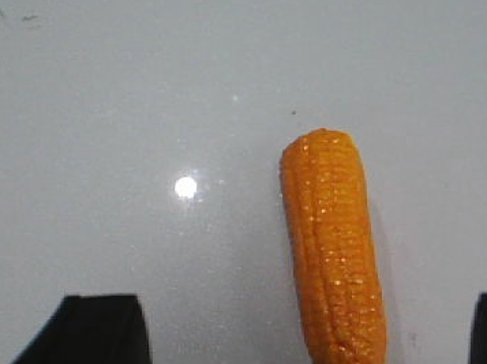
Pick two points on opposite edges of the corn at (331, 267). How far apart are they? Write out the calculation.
Physical size ≈ 3.7 cm
Edge pixels: (295, 273), (375, 262)
Size in pixels = √((375 - 295)² + (273 - 262)²) = 81 px
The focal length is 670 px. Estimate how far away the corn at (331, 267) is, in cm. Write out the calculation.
Depth = focal length × physical size / size in pixels = 670 × 3.7 / 81 = 30.6 cm
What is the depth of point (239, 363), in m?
0.33
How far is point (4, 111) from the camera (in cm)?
41.8
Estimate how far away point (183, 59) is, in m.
0.43
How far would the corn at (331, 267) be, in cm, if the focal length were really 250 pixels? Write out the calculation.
Depth = focal length × physical size / size in pixels = 250 × 3.7 / 81 = 11.4 cm
